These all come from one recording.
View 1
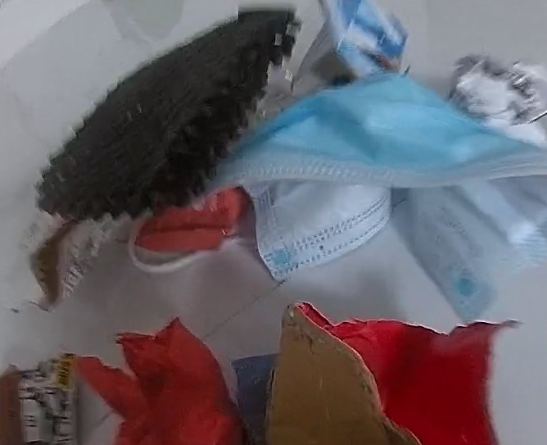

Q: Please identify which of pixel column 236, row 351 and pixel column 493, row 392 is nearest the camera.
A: pixel column 493, row 392
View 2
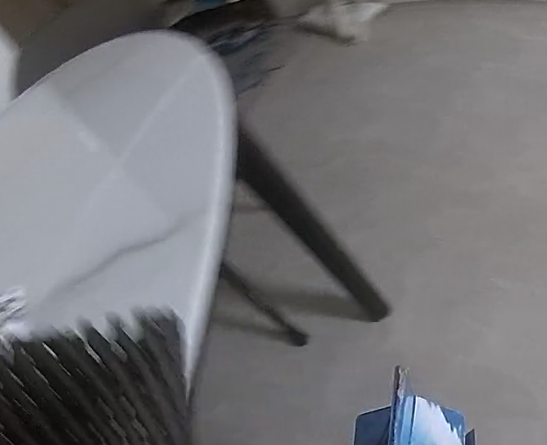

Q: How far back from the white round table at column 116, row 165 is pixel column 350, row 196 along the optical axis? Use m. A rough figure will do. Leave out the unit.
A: 0.88
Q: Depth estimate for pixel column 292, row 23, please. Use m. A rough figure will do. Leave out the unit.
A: 2.29
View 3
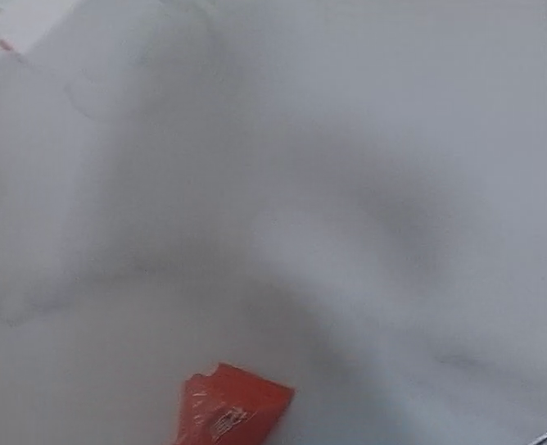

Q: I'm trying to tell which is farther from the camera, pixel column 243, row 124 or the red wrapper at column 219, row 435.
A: pixel column 243, row 124
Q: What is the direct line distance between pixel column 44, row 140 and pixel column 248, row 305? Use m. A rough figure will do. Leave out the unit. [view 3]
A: 0.32
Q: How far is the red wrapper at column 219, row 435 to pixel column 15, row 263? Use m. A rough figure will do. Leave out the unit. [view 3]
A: 0.26
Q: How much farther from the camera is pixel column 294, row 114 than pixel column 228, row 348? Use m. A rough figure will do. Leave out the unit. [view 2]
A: 0.51
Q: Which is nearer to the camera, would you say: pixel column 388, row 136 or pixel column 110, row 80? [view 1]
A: pixel column 388, row 136
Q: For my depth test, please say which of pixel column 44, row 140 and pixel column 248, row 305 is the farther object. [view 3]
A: pixel column 44, row 140
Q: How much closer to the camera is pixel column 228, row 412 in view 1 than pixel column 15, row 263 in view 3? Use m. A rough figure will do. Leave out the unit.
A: 0.20
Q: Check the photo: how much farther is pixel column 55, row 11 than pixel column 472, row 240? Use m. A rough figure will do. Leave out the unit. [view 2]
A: 1.48
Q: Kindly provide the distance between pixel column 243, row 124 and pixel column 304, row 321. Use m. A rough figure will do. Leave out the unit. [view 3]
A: 0.13
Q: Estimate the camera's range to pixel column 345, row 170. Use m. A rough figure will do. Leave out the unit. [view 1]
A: 0.16
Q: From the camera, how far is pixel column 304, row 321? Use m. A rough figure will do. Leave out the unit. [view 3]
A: 0.20
